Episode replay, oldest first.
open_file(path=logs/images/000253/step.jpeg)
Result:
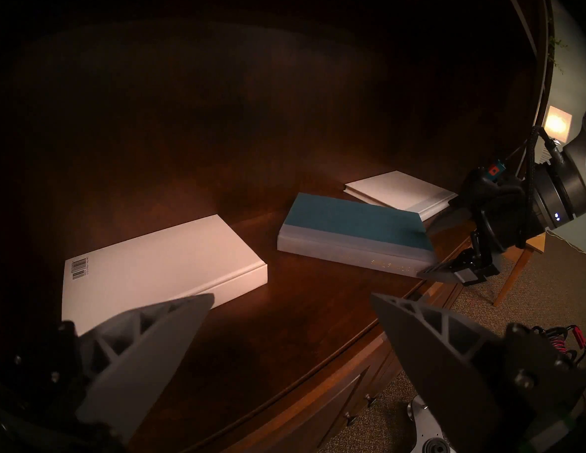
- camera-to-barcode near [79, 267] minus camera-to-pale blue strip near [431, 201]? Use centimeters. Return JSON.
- {"answer_cm": -26.7}
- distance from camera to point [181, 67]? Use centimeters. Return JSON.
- {"answer_cm": 27.5}
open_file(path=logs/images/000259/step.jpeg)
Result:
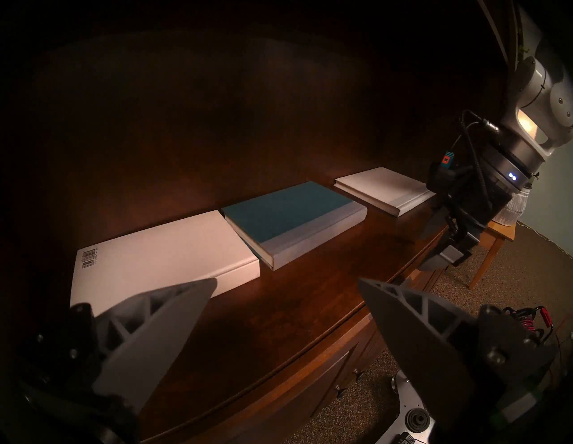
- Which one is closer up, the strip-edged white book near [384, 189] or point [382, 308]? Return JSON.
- {"answer": "point [382, 308]"}
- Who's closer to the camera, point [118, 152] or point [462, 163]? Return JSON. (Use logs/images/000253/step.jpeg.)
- {"answer": "point [118, 152]"}
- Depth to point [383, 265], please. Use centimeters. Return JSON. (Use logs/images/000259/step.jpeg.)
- {"answer_cm": 34.4}
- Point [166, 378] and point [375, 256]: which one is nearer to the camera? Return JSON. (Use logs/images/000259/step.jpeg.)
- {"answer": "point [166, 378]"}
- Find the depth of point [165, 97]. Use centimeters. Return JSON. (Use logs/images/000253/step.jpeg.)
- {"answer_cm": 28.1}
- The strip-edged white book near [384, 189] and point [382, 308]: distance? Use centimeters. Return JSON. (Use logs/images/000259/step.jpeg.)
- {"answer_cm": 52.1}
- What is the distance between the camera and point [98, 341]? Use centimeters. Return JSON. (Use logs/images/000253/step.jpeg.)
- {"answer_cm": 5.9}
